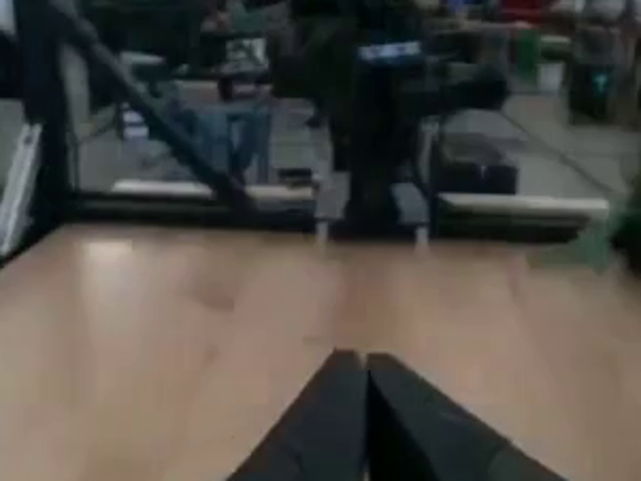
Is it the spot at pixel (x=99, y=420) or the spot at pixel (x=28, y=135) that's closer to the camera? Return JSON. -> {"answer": "spot at pixel (x=99, y=420)"}
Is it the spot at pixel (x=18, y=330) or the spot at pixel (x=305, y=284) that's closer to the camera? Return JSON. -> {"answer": "spot at pixel (x=18, y=330)"}
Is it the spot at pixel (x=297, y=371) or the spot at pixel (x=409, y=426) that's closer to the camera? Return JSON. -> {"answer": "spot at pixel (x=409, y=426)"}
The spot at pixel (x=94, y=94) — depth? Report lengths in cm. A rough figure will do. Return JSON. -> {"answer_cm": 77}
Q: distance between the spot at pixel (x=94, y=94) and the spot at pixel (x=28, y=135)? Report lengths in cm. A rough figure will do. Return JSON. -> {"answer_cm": 9}
